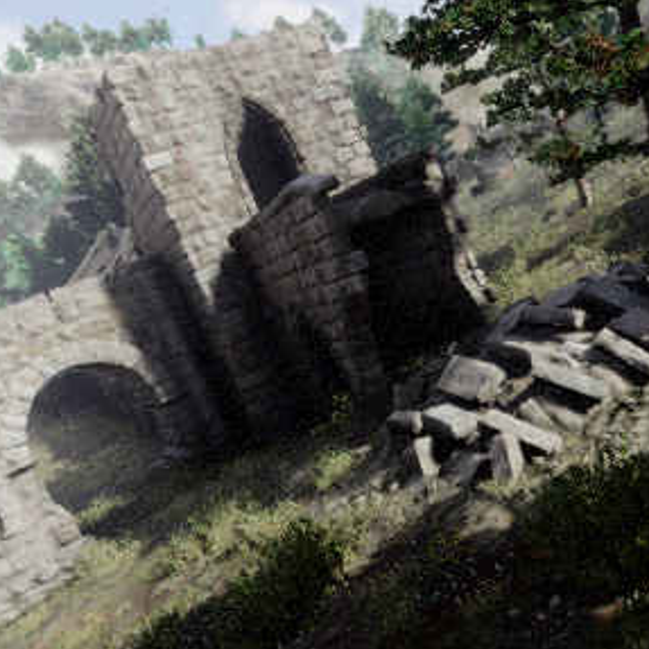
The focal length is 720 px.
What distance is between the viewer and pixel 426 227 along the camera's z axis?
663 inches

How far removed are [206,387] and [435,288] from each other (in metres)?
7.47

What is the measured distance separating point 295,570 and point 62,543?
35.6 feet

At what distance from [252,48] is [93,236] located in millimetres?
36642

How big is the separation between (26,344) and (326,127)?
383 inches

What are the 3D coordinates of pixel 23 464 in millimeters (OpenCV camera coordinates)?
(-7467, 3614, 18867)

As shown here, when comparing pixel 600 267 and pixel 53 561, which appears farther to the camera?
pixel 53 561

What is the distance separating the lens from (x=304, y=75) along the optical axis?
803 inches

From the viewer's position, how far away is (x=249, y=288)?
1928 cm

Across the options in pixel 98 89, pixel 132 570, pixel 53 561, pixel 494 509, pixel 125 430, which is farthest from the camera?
pixel 125 430

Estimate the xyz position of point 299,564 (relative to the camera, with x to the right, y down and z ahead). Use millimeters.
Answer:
(-330, 3340, 9829)

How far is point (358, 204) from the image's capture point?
14.5 metres

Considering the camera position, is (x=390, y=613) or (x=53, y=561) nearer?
(x=390, y=613)

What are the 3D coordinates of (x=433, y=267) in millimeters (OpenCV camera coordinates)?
(2626, -1288, 17236)

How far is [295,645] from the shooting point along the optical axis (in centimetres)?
826

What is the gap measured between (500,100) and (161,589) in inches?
418

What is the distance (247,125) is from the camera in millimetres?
25594

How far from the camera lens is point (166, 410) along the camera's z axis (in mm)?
21096

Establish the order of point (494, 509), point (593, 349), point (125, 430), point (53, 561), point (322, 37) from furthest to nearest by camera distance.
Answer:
point (125, 430) → point (322, 37) → point (53, 561) → point (593, 349) → point (494, 509)

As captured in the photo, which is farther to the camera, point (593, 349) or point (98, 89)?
point (98, 89)

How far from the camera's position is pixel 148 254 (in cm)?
2268

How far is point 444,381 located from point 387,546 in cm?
338

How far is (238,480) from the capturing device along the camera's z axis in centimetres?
1712
